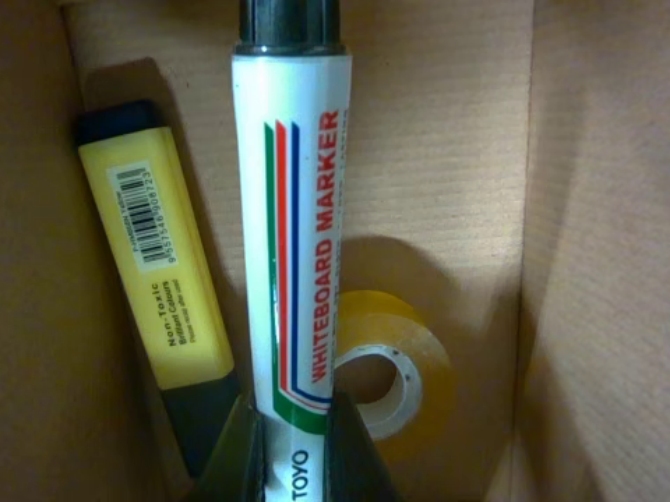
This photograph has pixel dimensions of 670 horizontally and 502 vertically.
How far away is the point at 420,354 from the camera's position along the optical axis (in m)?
0.143

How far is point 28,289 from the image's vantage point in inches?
3.68

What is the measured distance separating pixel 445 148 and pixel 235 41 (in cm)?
7.0

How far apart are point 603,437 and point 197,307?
0.369 ft

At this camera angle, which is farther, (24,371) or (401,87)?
(401,87)

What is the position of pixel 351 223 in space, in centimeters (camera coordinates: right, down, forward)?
(0.5, -0.9, 14.5)

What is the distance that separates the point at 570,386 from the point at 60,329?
0.447 feet

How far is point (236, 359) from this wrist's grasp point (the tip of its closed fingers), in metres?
0.060

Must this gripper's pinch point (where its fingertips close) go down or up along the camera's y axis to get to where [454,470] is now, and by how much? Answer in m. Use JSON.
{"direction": "down", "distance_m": 0.047}

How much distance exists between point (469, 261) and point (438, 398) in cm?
4.5

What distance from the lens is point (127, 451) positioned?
0.136 m

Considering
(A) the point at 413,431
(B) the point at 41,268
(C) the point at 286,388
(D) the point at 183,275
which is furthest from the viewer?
(A) the point at 413,431

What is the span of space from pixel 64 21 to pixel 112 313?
0.277 ft

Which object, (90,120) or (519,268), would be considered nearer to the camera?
(90,120)

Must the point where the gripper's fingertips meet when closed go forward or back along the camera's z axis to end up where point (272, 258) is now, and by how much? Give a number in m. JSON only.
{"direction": "back", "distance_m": 0.027}

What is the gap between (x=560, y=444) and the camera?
139 mm

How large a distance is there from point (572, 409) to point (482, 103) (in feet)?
0.298

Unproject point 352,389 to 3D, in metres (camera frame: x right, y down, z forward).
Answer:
(0.006, 0.047, 0.154)

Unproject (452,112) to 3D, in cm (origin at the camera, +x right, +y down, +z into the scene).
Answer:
(3.5, -4.2, 13.8)

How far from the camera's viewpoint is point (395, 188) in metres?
0.143

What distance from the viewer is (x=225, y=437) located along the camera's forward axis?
71mm

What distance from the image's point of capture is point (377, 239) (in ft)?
0.482

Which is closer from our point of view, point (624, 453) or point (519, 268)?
point (624, 453)

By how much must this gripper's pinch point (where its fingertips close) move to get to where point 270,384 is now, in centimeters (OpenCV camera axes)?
(-0.3, -1.2, -1.7)

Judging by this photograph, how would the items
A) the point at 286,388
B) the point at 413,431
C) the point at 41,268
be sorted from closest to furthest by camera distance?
1. the point at 286,388
2. the point at 41,268
3. the point at 413,431

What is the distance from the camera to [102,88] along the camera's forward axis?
0.126 m

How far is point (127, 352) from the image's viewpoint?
0.141m
